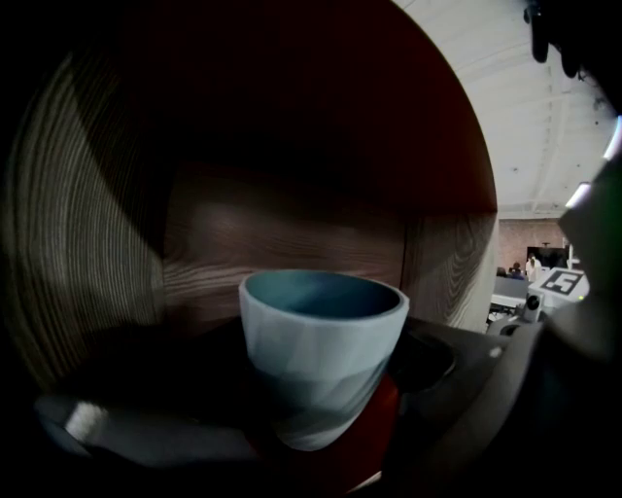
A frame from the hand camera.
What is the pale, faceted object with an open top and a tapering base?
A cup.

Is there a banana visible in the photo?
No, there is no banana visible in the photo.

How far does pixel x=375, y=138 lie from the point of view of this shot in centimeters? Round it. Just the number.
6

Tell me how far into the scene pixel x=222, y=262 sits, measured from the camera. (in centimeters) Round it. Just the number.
10

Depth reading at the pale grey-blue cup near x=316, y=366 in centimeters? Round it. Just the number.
5

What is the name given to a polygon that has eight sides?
A polygon that has eight sides is called an octagon.

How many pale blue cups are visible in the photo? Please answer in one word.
One

